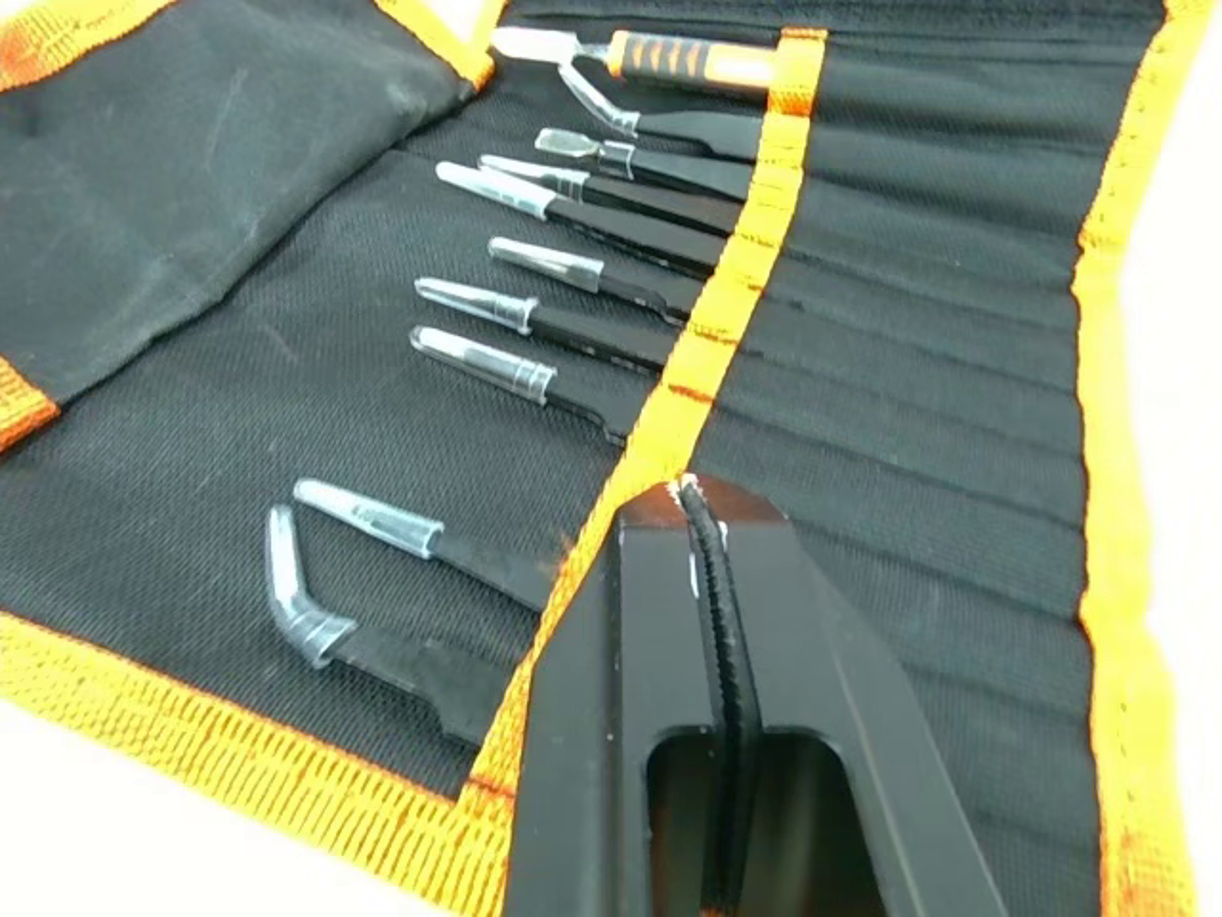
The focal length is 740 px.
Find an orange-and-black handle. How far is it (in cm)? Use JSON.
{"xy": [669, 58], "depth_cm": 16.6}
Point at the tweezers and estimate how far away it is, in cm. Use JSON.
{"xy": [697, 211], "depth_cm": 14.9}
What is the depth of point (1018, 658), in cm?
9.5
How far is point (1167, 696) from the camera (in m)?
0.091
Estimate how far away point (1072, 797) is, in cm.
8.4
